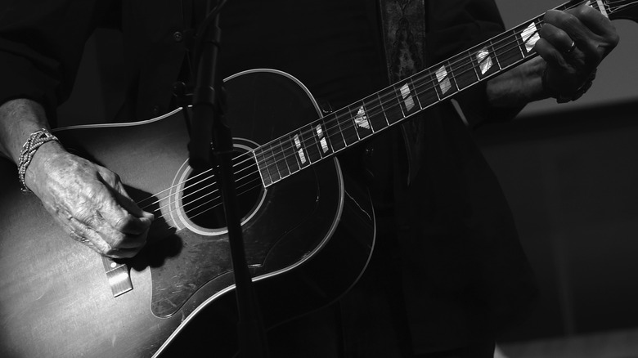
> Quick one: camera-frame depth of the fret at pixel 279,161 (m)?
1.26
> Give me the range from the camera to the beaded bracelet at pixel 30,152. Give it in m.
1.28
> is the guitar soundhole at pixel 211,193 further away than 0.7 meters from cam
yes
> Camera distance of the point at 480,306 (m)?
1.34
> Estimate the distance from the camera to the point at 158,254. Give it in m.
1.26
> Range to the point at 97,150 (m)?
1.31
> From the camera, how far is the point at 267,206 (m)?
1.25
